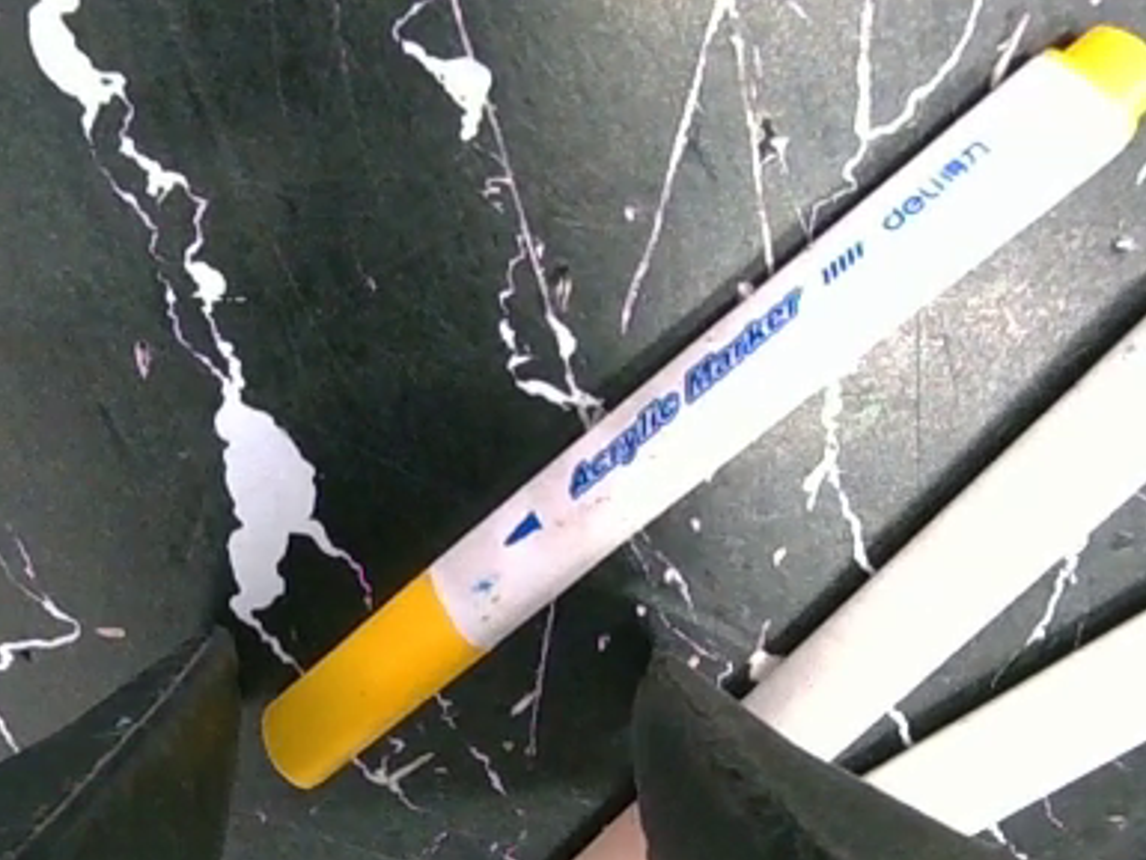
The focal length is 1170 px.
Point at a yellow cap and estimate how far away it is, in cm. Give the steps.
Location: (403, 656)
Endpoints: (336, 650), (395, 724)
Apparent size = sqrt((395 - 336)**2 + (724 - 650)**2) = 95 px
True size ~ 1.2 cm
Depth = focal length * true size / apparent size = 1170 * 1.2 / 95 = 14.8 cm
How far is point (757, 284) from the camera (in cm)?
13.0
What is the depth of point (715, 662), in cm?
15.0
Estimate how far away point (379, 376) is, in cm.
13.5
